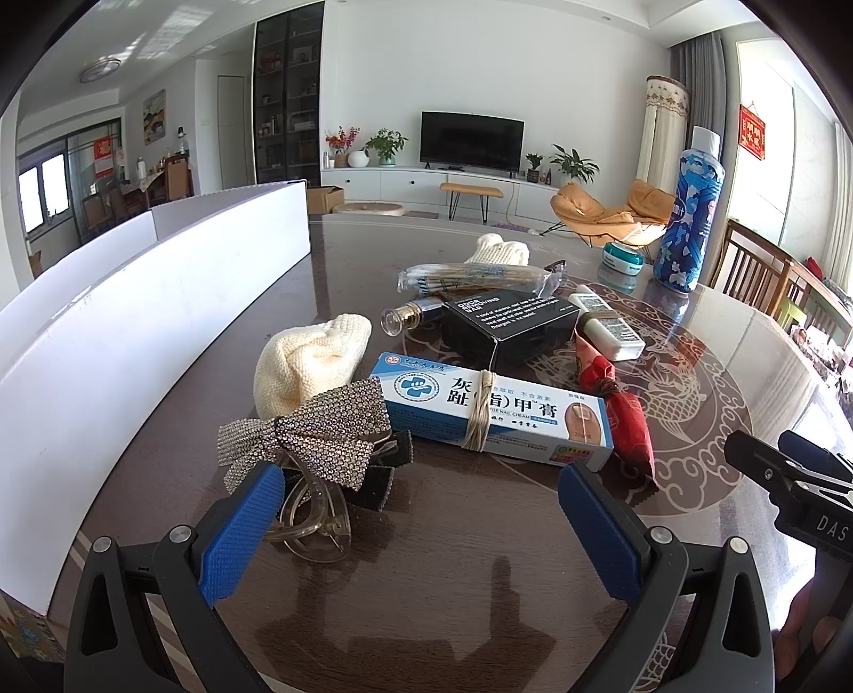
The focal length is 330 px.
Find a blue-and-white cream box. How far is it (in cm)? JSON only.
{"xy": [497, 410], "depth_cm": 17.3}
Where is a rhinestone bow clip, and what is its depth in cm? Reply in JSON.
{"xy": [309, 432], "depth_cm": 12.0}
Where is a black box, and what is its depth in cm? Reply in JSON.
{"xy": [508, 325], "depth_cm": 20.3}
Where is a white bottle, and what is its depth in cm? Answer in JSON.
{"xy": [608, 331], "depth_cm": 22.8}
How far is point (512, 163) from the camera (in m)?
2.399
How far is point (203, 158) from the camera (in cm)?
279.8
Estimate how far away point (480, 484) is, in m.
0.159
